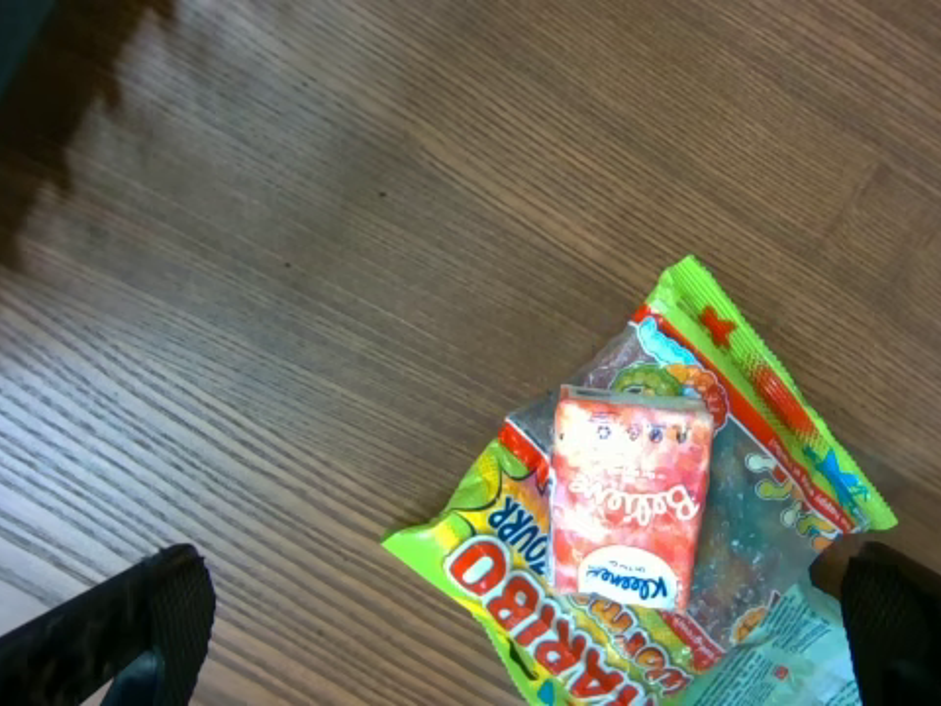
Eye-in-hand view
Prompt: With respect to the gripper, is the Haribo bag seen at x=593, y=650 located on the left or on the right? Format: JSON
Response: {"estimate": "right"}

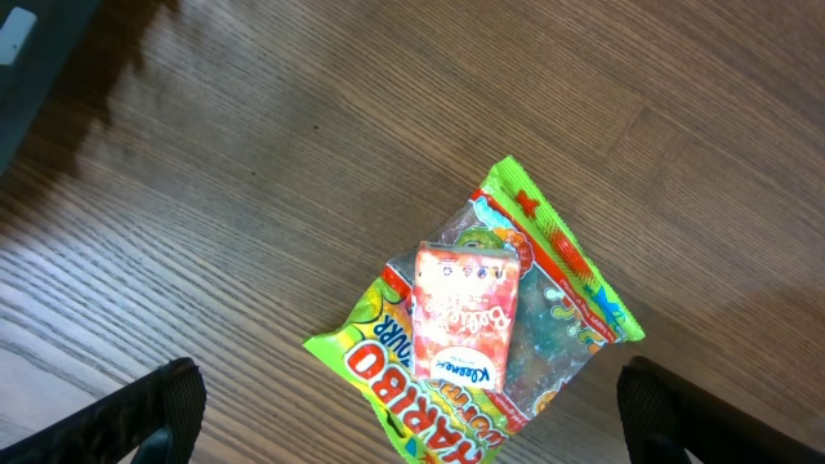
Prompt: With respect to the gripper, is the red packet seen at x=465, y=291 located on the left or on the right? Format: JSON
Response: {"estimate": "right"}

